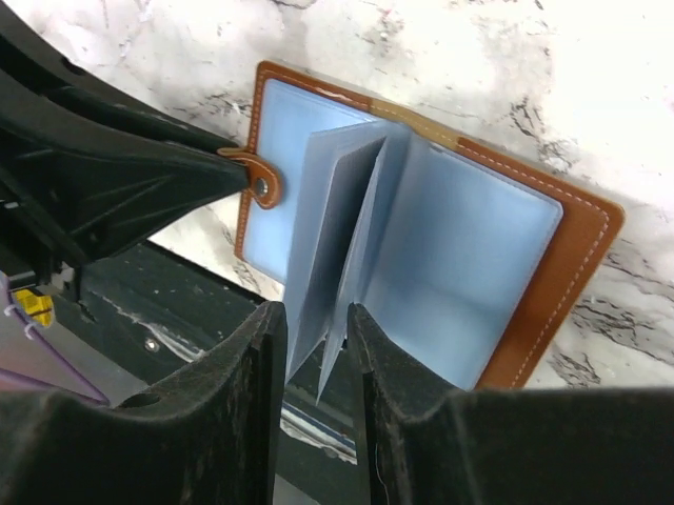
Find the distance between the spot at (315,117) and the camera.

~19.5 cm

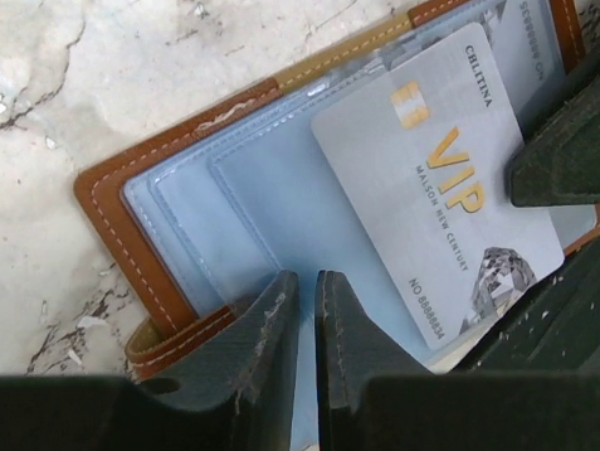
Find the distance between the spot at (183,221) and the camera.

~14.1 cm

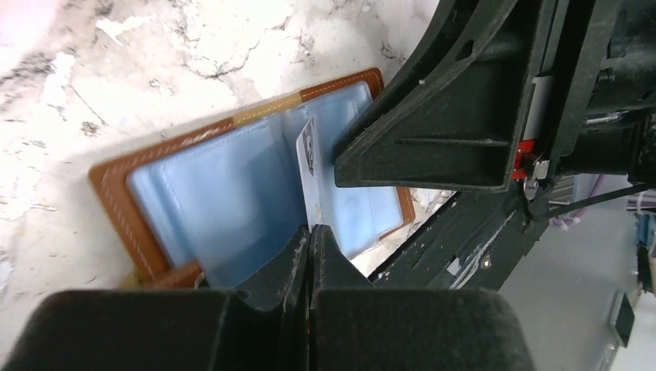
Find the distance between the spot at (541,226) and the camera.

~37.3 cm

